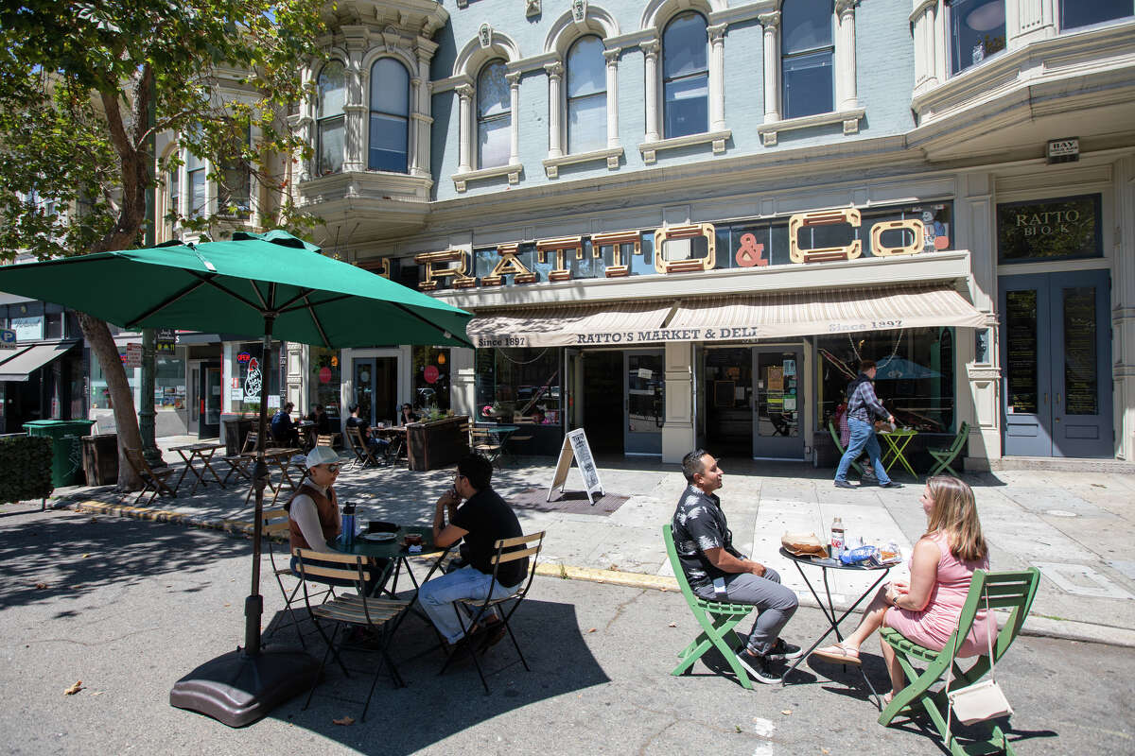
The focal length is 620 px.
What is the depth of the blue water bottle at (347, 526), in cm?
428.1
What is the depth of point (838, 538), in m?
3.973
